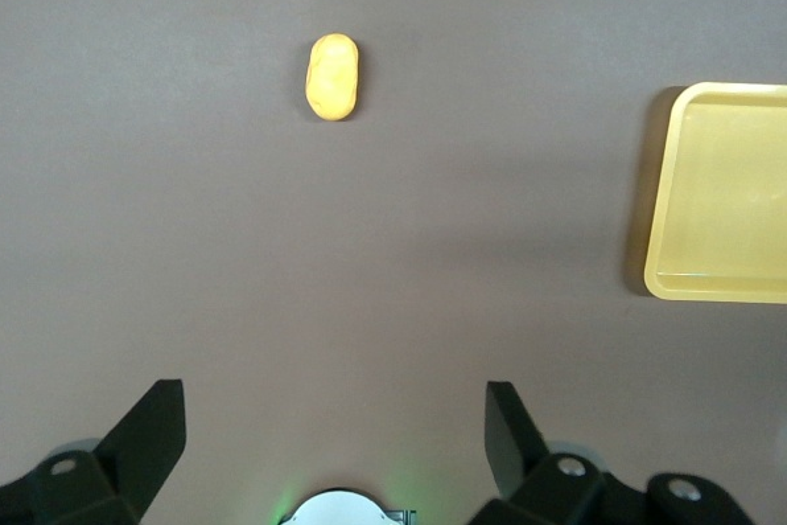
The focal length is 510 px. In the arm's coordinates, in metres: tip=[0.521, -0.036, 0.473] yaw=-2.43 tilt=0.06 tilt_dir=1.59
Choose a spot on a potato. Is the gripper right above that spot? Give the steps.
Potato: pixel (336, 76)
Where the gripper would land: (374, 219)
Offset right in the picture ≈ -0.036 m
Offset up in the picture ≈ 0.163 m
Picture right, in the arm's axes = (cos(yaw), sin(yaw)) = (cos(-2.43), sin(-2.43)) = (-0.757, -0.653)
Picture up, in the arm's axes = (-sin(yaw), cos(yaw)) = (0.653, -0.757)
Move = offset right × picture right + offset up × picture up = -0.036 × (-0.757, -0.653) + 0.163 × (0.653, -0.757) = (0.134, -0.100) m
Target = tip + move = (0.521, -0.036) + (0.134, -0.100) = (0.655, -0.136) m
Length of the move = √(0.134² + (-0.100)²) = 0.167 m
Lined up (within 0.02 m)? 0.167 ≥ 0.02, so no
